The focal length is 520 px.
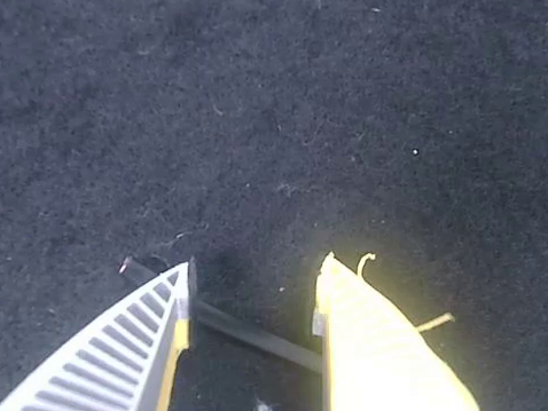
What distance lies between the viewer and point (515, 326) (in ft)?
0.478

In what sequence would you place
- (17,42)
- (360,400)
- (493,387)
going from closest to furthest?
(360,400)
(17,42)
(493,387)

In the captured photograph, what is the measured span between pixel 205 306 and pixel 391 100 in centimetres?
7.1

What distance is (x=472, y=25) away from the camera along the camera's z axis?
0.456 feet

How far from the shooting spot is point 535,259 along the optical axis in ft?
0.479

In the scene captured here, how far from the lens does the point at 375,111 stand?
13.5 centimetres

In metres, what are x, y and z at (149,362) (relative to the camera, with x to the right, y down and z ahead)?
(-0.021, 0.027, 0.089)

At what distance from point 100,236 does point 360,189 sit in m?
0.066

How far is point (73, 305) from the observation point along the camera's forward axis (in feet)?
0.409

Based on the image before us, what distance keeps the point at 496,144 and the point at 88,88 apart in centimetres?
10.6

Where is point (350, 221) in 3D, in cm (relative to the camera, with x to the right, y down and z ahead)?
(2.0, 0.4, 13.6)

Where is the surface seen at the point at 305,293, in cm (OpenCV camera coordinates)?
(0.8, 2.3, 13.5)

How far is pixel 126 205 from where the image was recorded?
126 mm

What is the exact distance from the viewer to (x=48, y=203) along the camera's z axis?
12.3 cm

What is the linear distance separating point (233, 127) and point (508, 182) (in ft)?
0.247

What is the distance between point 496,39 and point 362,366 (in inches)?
3.82

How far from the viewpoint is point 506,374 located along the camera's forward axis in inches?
5.74

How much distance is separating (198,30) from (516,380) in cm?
12.5

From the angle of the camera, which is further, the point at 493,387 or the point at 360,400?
the point at 493,387

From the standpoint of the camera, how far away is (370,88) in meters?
0.135

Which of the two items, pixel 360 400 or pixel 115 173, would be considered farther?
pixel 115 173

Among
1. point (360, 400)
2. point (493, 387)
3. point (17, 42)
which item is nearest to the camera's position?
point (360, 400)
